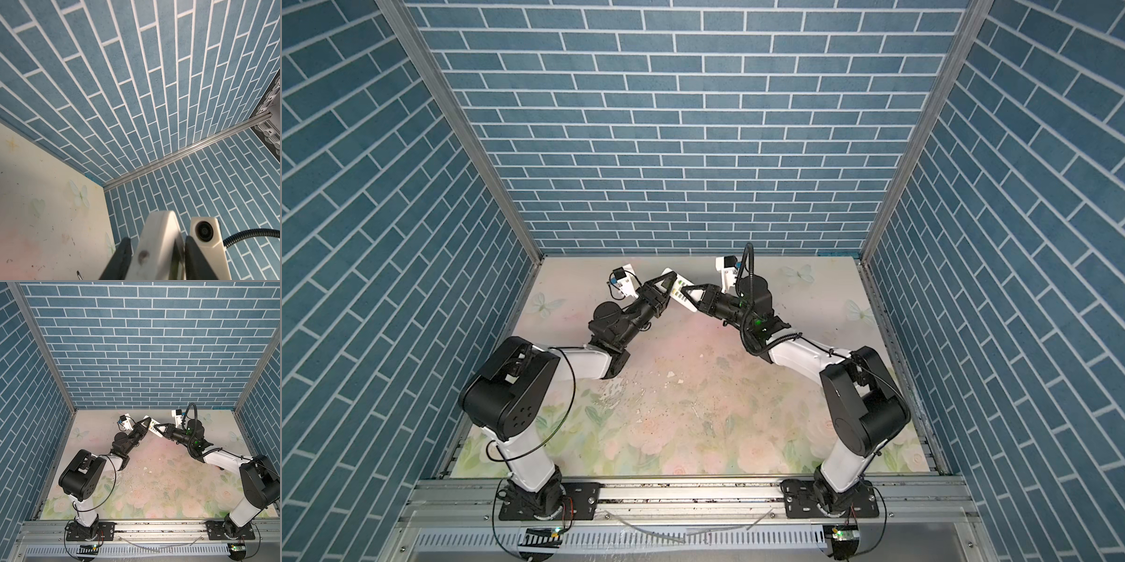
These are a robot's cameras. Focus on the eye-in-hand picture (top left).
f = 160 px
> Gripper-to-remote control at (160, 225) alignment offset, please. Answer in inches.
Approximately 0.1 inches right and 0.8 inches up.
